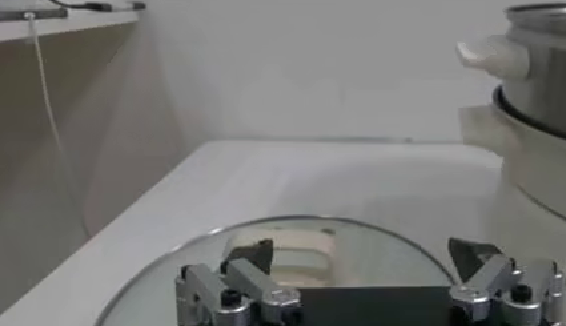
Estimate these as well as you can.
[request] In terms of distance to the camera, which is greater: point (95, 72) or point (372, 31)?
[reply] point (95, 72)
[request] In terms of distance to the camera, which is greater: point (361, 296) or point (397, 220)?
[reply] point (397, 220)
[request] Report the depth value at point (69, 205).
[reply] 34.3 inches
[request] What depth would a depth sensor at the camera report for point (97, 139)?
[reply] 31.7 inches
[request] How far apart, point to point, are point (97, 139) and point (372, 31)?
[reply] 20.0 inches
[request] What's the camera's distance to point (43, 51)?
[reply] 30.3 inches
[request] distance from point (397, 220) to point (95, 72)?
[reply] 22.2 inches
